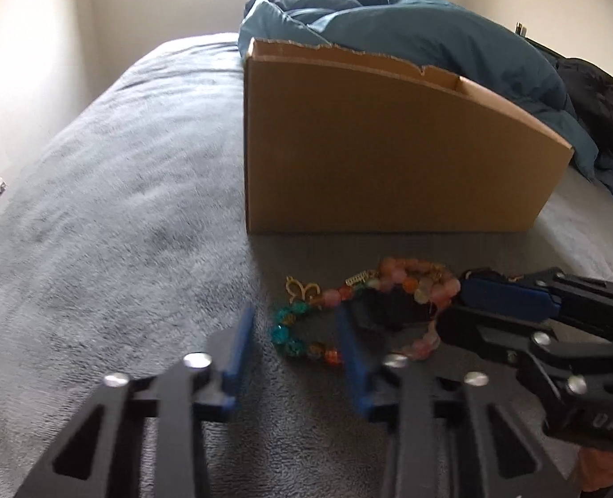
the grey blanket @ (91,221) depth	164mm.
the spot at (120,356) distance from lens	102mm.
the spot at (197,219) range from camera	178mm.
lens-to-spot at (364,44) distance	417mm.
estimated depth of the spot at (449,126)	133mm.
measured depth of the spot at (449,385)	68mm.
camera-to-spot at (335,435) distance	94mm.
